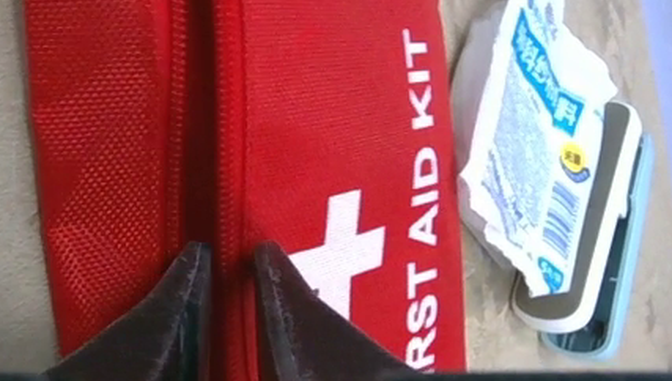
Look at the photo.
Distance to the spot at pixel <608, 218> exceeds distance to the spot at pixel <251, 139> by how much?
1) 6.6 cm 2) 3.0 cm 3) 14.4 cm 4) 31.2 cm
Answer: 3)
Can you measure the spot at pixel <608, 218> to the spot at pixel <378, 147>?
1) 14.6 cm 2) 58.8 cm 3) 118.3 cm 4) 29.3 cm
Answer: 1)
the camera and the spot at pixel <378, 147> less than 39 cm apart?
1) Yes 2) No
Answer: 1)
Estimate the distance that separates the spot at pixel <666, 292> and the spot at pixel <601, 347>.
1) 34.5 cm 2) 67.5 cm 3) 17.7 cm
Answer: 3)
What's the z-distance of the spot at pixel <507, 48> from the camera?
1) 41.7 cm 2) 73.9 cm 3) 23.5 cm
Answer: 3)
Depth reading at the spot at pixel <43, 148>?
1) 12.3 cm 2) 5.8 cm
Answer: 1)
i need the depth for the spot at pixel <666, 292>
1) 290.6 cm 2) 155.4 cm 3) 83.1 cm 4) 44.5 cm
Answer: 4)
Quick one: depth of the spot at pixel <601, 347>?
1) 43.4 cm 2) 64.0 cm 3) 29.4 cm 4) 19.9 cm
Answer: 3)
